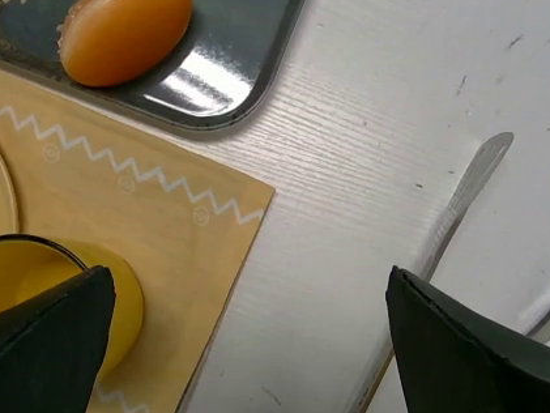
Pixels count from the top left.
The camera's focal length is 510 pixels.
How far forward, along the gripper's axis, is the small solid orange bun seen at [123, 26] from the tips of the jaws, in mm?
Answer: Something like 174 mm.
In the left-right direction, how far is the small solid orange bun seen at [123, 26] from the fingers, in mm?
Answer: Roughly 74 mm to the left for the small solid orange bun seen at [123, 26].
